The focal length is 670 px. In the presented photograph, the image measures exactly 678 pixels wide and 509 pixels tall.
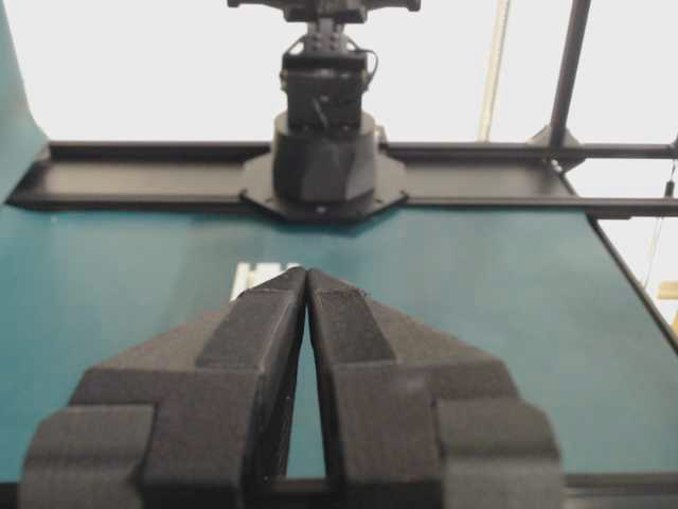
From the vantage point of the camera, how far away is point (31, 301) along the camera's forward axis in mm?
636

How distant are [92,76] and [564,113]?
850 mm

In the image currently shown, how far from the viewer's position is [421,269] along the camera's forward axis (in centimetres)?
69.3

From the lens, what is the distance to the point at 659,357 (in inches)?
22.67

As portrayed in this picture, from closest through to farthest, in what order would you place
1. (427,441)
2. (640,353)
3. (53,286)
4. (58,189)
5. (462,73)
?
(427,441) < (640,353) < (53,286) < (58,189) < (462,73)

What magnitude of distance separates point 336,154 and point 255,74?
0.579m

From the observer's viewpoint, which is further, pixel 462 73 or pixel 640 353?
pixel 462 73

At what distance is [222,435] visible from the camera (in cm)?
8.8

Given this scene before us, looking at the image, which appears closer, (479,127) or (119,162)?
(119,162)

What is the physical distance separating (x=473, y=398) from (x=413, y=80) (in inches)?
48.06

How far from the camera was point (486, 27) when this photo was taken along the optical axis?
119.7 centimetres

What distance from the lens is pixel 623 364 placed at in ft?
1.868

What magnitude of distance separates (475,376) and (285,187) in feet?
2.248

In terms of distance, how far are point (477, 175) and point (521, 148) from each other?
0.307 ft

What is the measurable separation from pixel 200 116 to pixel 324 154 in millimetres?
636

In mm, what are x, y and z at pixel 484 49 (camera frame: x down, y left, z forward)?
(-363, -287, 1219)

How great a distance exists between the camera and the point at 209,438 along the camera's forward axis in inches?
3.47

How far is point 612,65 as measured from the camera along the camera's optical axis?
1360mm

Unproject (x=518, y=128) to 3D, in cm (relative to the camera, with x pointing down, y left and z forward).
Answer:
(-23.3, -37.0, 129.4)

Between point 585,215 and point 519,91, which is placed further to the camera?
point 519,91

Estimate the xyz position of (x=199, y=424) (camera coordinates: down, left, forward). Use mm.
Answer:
(23, 17, 89)

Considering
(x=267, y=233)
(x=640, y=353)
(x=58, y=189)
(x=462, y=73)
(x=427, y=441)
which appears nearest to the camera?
(x=427, y=441)

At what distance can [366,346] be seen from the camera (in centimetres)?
10.6
